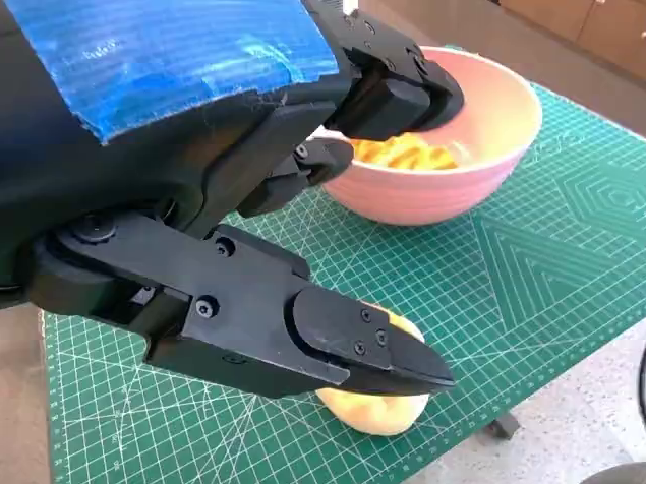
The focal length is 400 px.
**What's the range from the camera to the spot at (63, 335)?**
~0.294m

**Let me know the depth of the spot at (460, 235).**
~0.342m

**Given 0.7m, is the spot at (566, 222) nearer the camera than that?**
yes

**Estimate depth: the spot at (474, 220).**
~0.352m

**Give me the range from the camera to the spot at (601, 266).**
~0.313m

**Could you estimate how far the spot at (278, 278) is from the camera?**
~0.083m

